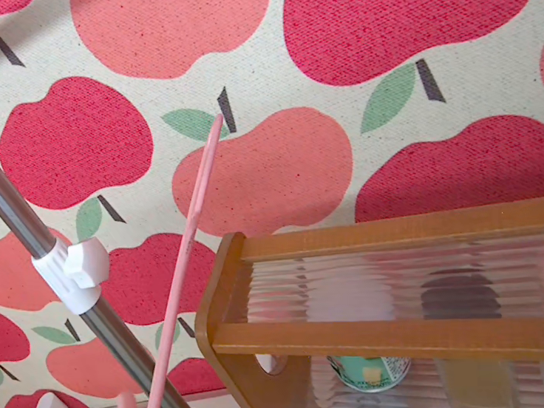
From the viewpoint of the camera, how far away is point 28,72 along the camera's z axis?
1.516 ft

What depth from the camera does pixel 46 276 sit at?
0.307 meters

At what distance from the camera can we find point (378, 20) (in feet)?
1.519

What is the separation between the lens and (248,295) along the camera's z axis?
0.394 metres

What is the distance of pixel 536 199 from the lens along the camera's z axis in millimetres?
367

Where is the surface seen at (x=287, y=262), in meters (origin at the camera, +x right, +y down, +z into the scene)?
(0.008, 0.043, 0.408)

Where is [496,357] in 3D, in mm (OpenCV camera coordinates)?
(111, 77, 305)

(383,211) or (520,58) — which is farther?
(383,211)

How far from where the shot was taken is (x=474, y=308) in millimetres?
327

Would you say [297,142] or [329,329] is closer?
[329,329]

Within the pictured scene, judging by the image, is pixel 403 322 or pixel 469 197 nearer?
pixel 403 322

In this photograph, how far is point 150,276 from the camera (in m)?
0.617

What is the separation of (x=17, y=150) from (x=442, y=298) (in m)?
0.429

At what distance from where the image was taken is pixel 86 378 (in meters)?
0.734

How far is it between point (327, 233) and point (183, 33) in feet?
0.694

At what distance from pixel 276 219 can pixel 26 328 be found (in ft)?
1.336

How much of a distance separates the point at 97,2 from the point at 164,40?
0.070m

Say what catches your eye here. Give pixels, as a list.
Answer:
- pink hanger (173, 293)
